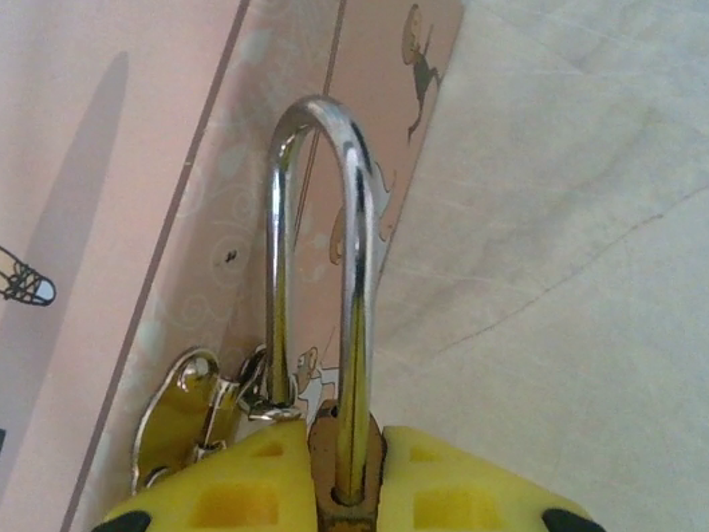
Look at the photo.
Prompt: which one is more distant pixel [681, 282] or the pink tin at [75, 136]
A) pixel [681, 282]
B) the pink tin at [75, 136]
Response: A

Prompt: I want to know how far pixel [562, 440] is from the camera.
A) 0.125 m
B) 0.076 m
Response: A

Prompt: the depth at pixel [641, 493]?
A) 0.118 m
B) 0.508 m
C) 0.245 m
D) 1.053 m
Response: A

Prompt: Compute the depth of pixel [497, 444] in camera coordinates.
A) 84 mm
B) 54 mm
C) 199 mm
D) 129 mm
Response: D

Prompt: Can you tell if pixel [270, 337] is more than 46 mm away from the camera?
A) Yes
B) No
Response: A

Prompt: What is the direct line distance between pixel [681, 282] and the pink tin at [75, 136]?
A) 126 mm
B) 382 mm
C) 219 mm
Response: A

